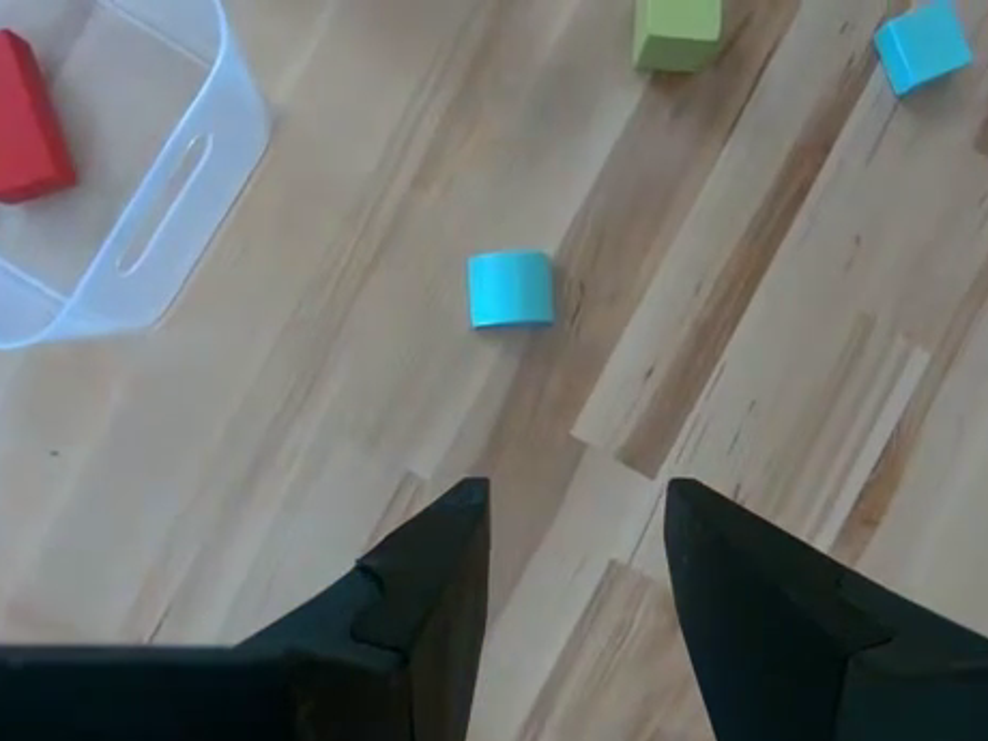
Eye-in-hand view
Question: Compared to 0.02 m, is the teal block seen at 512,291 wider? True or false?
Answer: true

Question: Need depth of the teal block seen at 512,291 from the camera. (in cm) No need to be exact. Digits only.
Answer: 30

